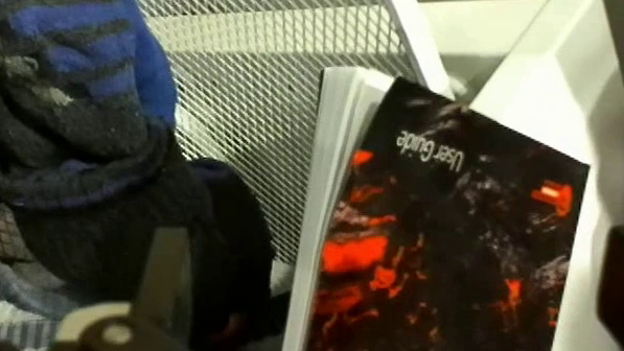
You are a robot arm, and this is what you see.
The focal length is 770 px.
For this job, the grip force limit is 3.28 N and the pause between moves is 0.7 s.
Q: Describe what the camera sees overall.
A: A dark knit fabric item with blue stripes lies on the left, in front of a silvery mesh surface. On the right is a booklet with a black and red-orange cover labelled "User Guide", next to white surfaces. Part of what looks like a gripper shows blurrily at the lower left.
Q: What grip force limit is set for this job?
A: 3.28 N
Q: what depth is the book at (455, 248) at
(in millimetres)
A: about 241 millimeters
Q: For the surface at (117, 336) and the surface at (194, 219), which is farther from the camera?
A: the surface at (194, 219)
Q: distance from the surface at (194, 219) to the surface at (33, 27)? (in millimetres)
A: about 96 millimeters
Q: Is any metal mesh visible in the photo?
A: Yes, there is.
Q: Which is closer: the surface at (68, 118), the surface at (307, 291)?
A: the surface at (307, 291)
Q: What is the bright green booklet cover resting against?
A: The cover is black with red-orange patches, not bright green; it rests against something white.
